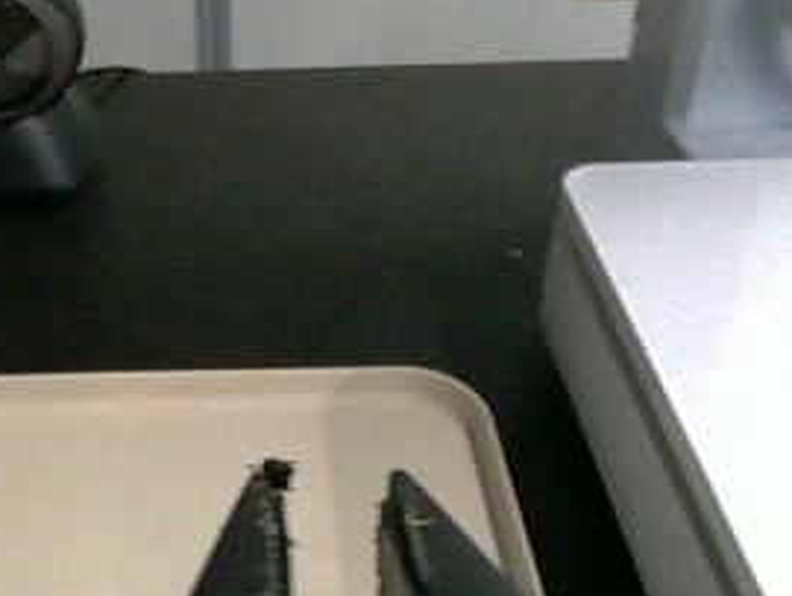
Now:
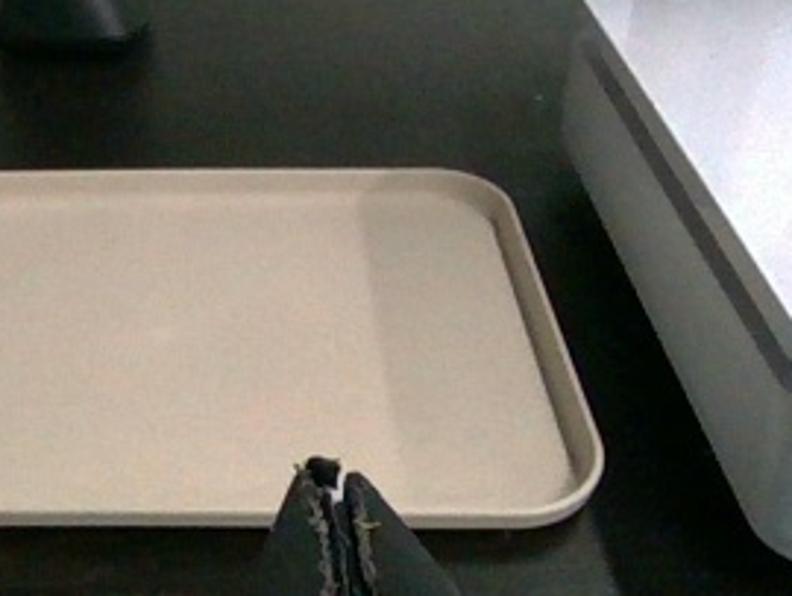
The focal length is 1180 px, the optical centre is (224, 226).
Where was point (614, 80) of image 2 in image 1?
[599, 298]
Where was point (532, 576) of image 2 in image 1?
out of view
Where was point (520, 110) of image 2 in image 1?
[497, 272]
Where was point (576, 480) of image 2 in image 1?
out of view
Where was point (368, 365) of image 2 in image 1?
out of view
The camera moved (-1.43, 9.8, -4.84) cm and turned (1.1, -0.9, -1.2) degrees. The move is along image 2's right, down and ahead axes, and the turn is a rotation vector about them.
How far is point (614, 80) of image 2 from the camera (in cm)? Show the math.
Same point in image 1: (599, 298)
Lens distortion: small
With the camera's turn undone = (599, 298) rotated by (-1.1, 0.9, 1.2) degrees = (618, 329)
Disparity in y = 329 − 80 = 249 px
Pixels from centre = 329 − 226 = 103 px
Depth = (focal length × move down − pixels from centre × move ahead) ÷ disparity = (1180 × 9.8 − 103 × (-4.84)) ÷ 249 = (11564 − (-498.52)) ÷ 249 = 12062.52 ÷ 249 = 48.4 cm
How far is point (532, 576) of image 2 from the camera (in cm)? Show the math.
Same point in image 1: out of view, so can't triangulate
Depth ≈ 36.2 cm
